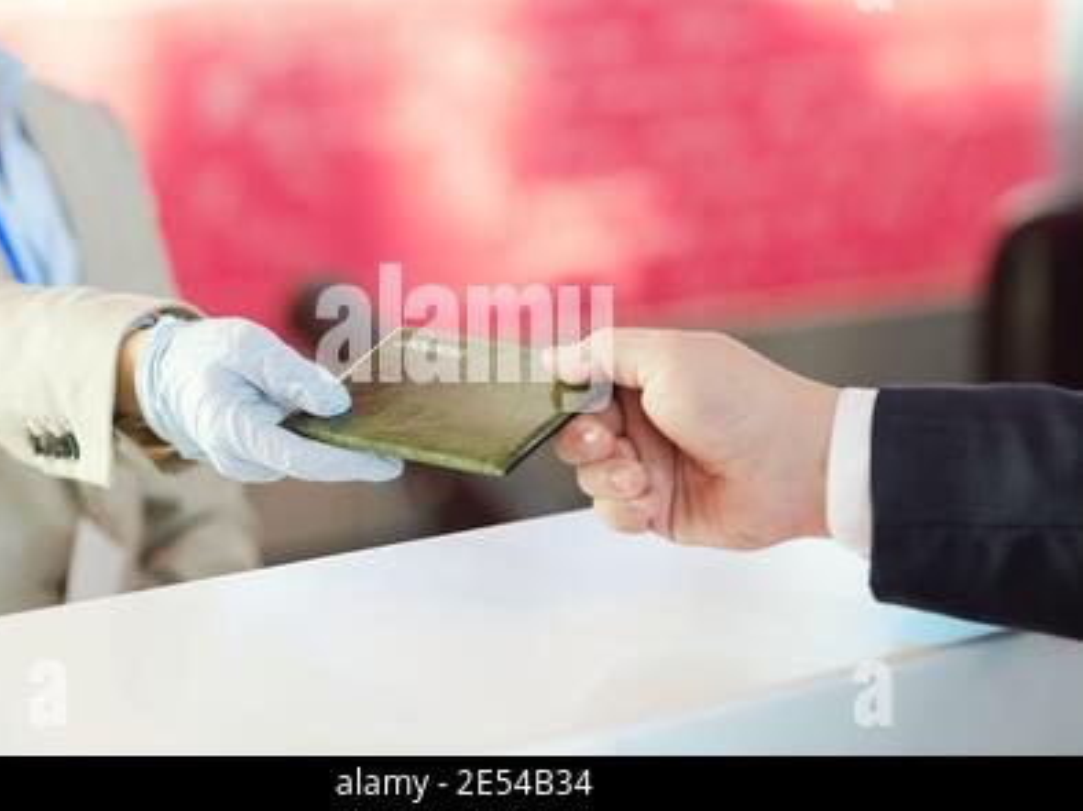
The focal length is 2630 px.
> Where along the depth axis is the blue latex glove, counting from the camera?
About 122 cm.
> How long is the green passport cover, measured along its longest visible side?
Roughly 13 cm.
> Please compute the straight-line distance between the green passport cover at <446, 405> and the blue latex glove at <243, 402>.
Roughly 10 cm.
